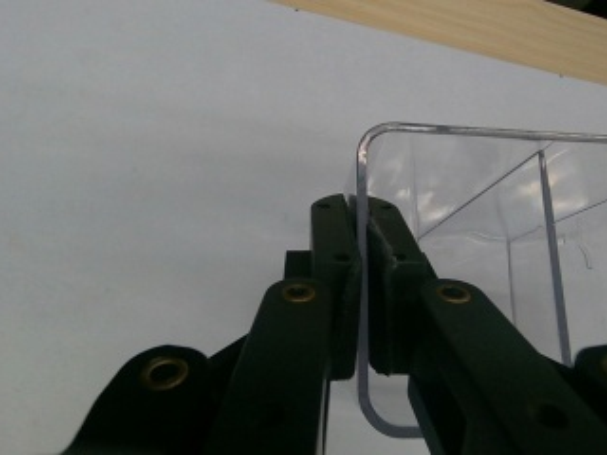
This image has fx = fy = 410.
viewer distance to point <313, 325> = 6.7 centimeters
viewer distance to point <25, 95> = 19.8 centimeters
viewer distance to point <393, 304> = 8.3 centimeters
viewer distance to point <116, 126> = 20.4 centimeters
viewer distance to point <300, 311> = 7.0 centimeters
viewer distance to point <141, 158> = 20.3 centimeters
